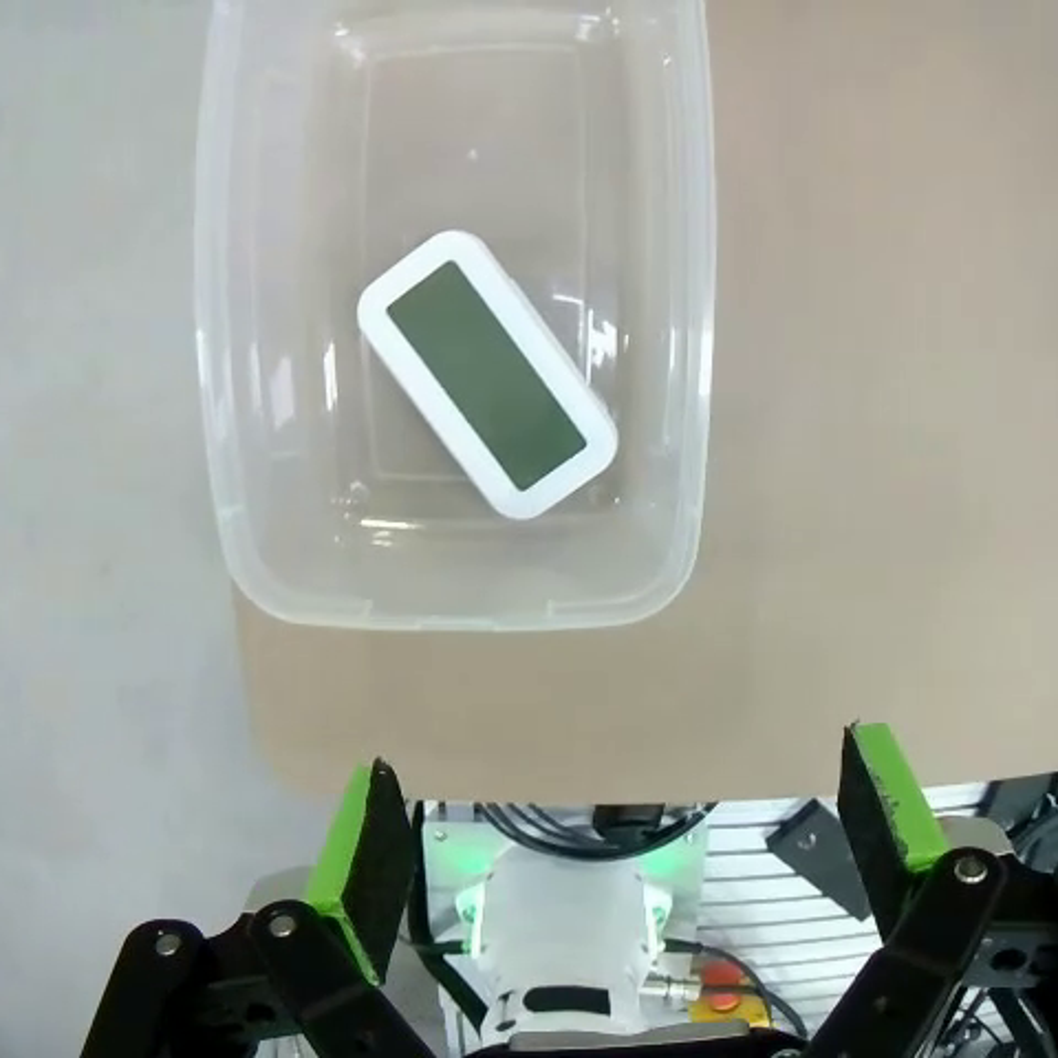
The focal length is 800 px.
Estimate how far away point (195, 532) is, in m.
1.328
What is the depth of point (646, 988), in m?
0.602
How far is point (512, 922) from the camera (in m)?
0.557
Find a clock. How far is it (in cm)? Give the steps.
Pixel: (488, 375)
Endpoints: (402, 260), (574, 492)
Size in the image = √((574 - 402)² + (492 - 260)²) = 289 px
True size ≈ 13.7 cm
Distance from the camera = focal length × true size / size in the image = 800 × 13.7 / 289 = 37.9 cm
